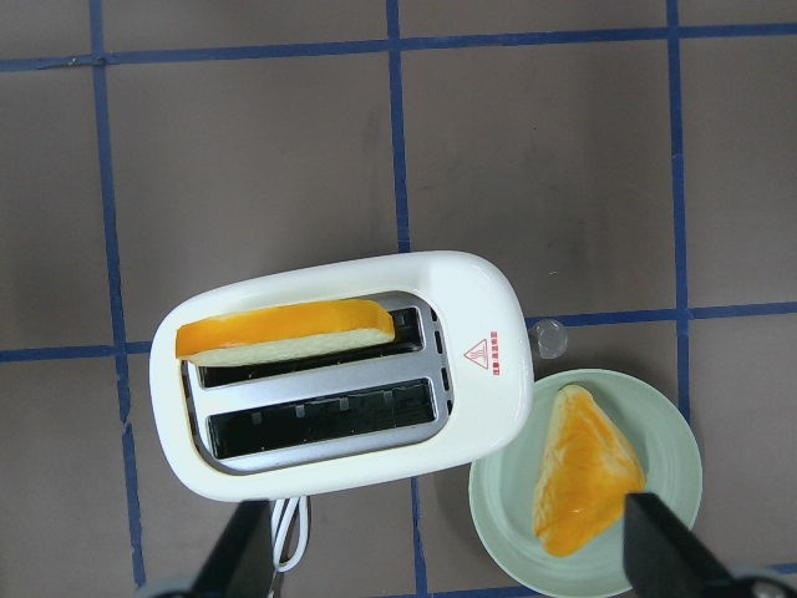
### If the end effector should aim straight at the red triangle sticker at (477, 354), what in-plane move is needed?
Right: 3.1 cm; up: 1.0 cm

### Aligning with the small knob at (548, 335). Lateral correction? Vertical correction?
Right: 7.8 cm; up: 1.8 cm

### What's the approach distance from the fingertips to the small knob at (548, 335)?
19.8 cm

